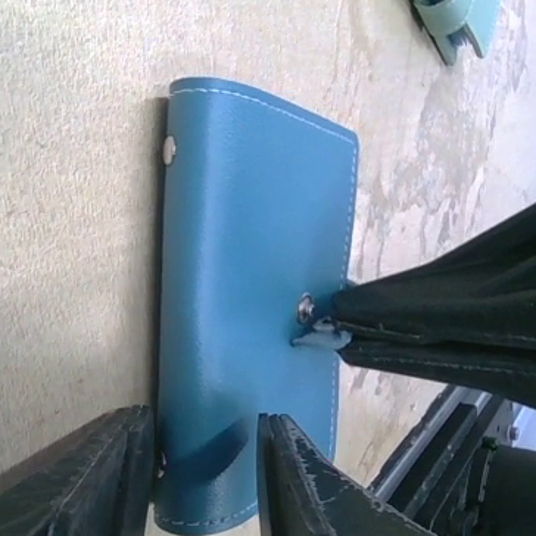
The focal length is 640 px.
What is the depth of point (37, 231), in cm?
12.6
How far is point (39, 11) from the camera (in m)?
0.122
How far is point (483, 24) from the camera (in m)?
0.304
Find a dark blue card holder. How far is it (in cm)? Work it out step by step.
Pixel: (262, 158)
Edges: (249, 518), (263, 92)
Size in the image = sqrt((263 - 249)**2 + (518 - 92)**2) = 426 px
Real size ~ 10.9 cm
Distance from the camera = focal length * real size / size in the image = 640 * 10.9 / 426 = 16.4 cm
